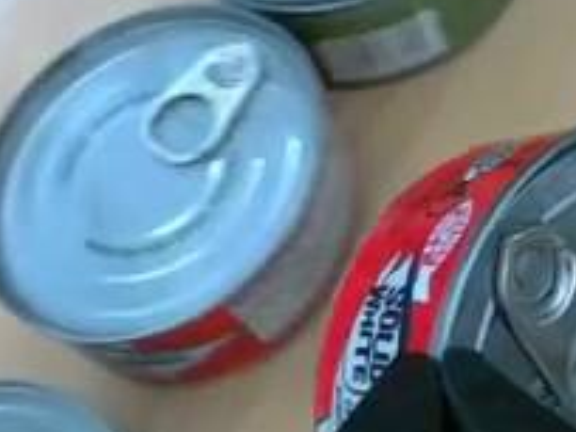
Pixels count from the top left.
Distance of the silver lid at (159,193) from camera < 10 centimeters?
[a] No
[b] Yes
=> [a]
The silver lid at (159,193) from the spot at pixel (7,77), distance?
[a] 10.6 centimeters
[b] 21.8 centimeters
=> [a]
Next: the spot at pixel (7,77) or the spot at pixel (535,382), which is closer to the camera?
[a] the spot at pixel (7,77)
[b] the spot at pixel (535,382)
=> [b]
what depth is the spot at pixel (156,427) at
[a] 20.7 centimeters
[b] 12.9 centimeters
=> [a]
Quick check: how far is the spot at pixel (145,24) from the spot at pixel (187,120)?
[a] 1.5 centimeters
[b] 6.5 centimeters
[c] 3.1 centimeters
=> [c]
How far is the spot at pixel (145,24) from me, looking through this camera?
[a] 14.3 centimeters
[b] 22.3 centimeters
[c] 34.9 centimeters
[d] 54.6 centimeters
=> [b]
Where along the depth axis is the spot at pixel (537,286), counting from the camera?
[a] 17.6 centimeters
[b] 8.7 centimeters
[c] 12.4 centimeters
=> [c]
